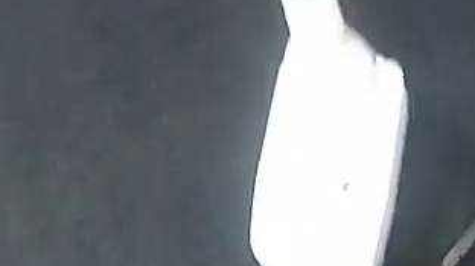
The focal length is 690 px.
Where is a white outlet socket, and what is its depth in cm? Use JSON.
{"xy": [328, 174], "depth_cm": 15.7}
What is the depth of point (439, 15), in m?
0.190
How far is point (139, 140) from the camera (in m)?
0.199
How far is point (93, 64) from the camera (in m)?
0.213
